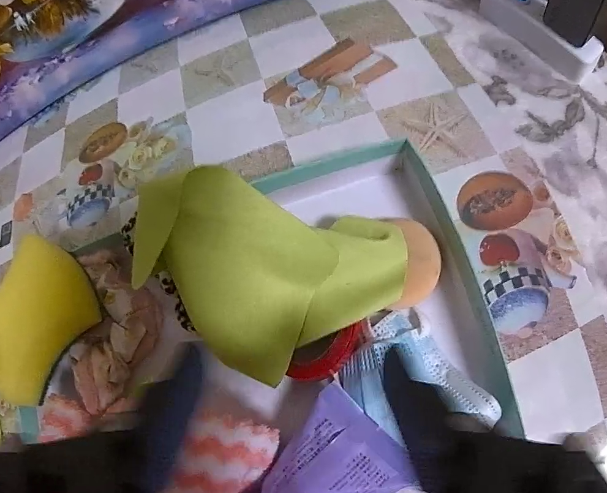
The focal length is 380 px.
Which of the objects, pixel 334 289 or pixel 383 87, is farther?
pixel 383 87

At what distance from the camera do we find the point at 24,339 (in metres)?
0.170

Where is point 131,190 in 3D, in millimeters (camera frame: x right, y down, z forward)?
(-130, -43, 262)

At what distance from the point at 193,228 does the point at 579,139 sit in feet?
0.881

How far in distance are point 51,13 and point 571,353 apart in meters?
0.506

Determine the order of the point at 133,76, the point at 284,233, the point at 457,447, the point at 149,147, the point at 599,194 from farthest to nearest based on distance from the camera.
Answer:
the point at 133,76 → the point at 149,147 → the point at 599,194 → the point at 284,233 → the point at 457,447

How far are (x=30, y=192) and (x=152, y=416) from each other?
1.056 ft

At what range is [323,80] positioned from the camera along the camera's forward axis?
0.265 metres

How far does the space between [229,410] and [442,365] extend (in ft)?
0.389

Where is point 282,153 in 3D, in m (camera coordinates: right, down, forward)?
(-0.014, -0.063, 0.249)

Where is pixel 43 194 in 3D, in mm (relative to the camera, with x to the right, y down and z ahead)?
(-238, -49, 283)

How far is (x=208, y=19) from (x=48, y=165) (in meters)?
0.211

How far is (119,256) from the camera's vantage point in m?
0.220

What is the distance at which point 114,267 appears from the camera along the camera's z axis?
0.215 meters

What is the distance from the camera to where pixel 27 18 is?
0.247m

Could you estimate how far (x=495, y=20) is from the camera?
26.0cm

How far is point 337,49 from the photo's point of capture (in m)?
0.273

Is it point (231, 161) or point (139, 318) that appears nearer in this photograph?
point (139, 318)

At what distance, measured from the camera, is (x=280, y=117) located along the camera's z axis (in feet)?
0.850

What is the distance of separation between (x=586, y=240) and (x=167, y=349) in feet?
0.897

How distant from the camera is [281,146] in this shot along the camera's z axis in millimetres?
251

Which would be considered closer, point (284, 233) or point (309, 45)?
point (284, 233)

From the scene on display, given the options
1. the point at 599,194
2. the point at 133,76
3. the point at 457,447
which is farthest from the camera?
the point at 133,76
